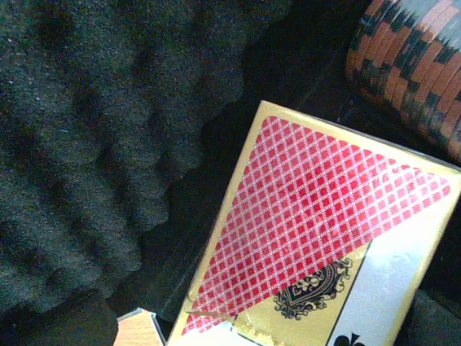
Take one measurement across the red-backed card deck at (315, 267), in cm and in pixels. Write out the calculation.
True size: about 6.4 cm
Opposite edges: (213, 228), (409, 304)
Apparent size = sqrt((409 - 213)^2 + (304 - 228)^2) = 210 px
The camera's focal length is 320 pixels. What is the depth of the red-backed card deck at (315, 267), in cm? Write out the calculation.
Distance from the camera = focal length * true size / apparent size = 320 * 6.4 / 210 = 9.8 cm
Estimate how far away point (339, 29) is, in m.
0.107
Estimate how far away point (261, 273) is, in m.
0.102
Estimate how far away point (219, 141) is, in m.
0.132
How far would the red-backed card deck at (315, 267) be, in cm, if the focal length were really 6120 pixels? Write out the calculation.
Distance from the camera = focal length * true size / apparent size = 6120 * 6.4 / 210 = 186.5 cm
